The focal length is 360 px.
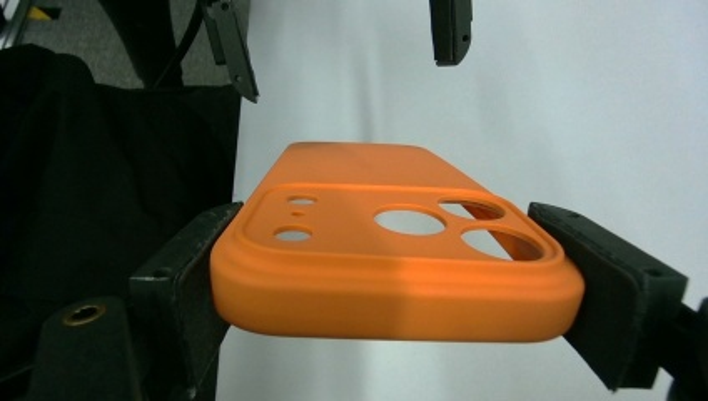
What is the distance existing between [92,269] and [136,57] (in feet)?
1.110

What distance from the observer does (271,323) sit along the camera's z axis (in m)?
0.061

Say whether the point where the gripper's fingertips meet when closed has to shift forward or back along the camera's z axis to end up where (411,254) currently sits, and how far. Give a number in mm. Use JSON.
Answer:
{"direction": "back", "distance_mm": 49}

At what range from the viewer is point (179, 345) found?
62 millimetres

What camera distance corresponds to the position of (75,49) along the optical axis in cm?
104.2

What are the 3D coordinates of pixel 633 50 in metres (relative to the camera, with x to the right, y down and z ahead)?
(0.264, -0.141, 0.339)

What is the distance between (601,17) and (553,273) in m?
0.402

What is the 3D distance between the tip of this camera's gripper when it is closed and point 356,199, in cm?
2.8

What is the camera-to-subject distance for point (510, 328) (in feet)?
0.206

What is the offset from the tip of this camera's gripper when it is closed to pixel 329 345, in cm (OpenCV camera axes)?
(-2.4, 8.6, 11.8)

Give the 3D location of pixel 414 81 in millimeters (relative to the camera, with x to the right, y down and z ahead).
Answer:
(52, -101, 309)

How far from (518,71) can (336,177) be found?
0.289 meters

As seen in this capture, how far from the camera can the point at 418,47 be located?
1.057 ft

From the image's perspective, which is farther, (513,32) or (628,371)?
(513,32)

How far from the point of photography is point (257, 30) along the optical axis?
0.316 metres

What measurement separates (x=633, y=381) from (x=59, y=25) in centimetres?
146.6

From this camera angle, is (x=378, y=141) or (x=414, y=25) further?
(x=414, y=25)

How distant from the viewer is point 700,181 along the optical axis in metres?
0.293

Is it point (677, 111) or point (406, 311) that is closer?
point (406, 311)

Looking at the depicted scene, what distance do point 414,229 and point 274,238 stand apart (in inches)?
8.03

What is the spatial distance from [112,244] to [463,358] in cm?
25.0

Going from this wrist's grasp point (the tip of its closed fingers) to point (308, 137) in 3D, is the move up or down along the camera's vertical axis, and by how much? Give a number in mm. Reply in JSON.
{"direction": "up", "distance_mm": 55}

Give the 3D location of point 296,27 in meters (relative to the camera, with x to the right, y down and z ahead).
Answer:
(-0.050, -0.153, 0.320)

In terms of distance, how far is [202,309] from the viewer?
68mm

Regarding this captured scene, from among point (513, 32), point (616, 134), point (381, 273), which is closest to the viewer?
point (381, 273)

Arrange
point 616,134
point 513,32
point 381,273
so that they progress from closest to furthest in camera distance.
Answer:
point 381,273 < point 616,134 < point 513,32

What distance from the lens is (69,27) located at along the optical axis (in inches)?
42.01
